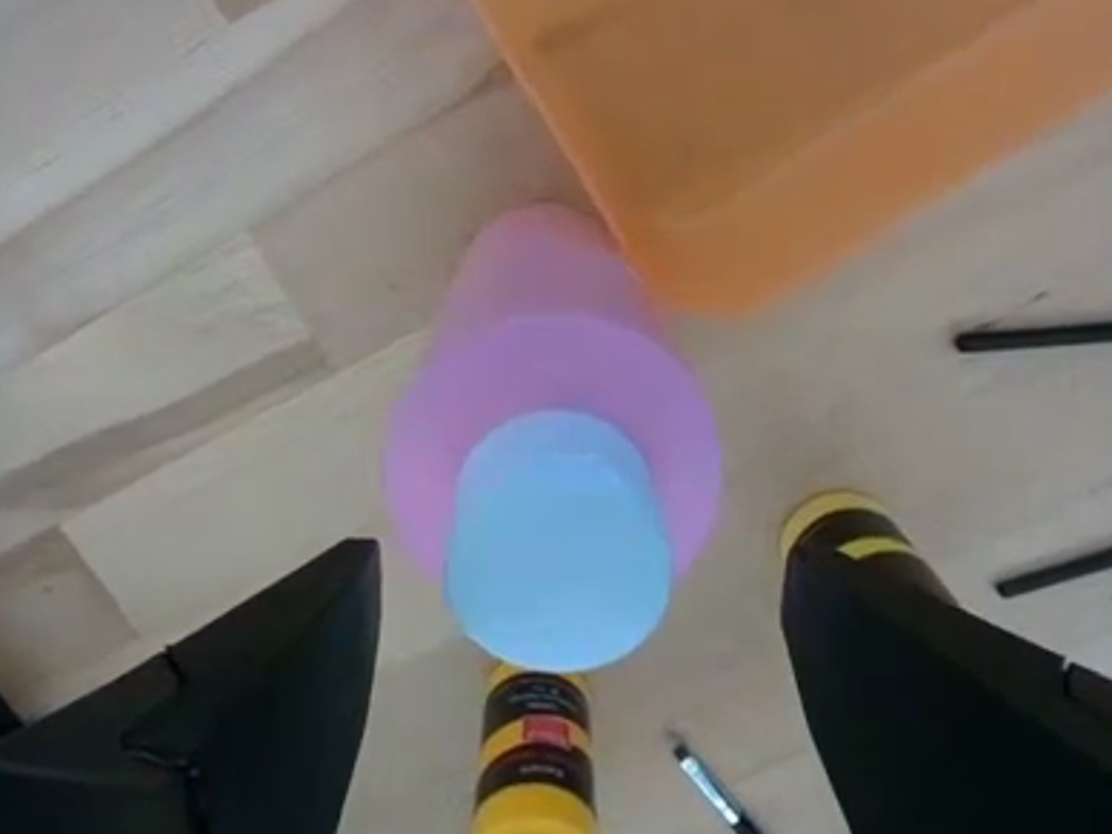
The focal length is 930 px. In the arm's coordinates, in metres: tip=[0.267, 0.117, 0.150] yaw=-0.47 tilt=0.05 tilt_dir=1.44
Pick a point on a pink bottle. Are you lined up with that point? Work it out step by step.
Pink bottle: at (553, 421)
Spot straight below the gripper: (580, 581)
Gap right in the picture ≈ -0.003 m
Gap up in the picture ≈ 0.017 m
Picture right, in the arm's axes = (cos(yaw), sin(yaw)) = (cos(-0.47), sin(-0.47)) = (0.892, -0.453)
Picture up, in the arm's axes = (-sin(yaw), cos(yaw)) = (0.453, 0.892)
Move = gap right * picture right + gap up * picture up = -0.003 * (0.892, -0.453) + 0.017 * (0.453, 0.892) = (0.005, 0.017) m
New position = tip + move = (0.267, 0.117) + (0.005, 0.017) = (0.272, 0.134) m
Length of the move = sqrt(0.005^2 + 0.017^2) = 0.018 m
Lined up (within 0.02 m)? 0.018 < 0.02, so yes
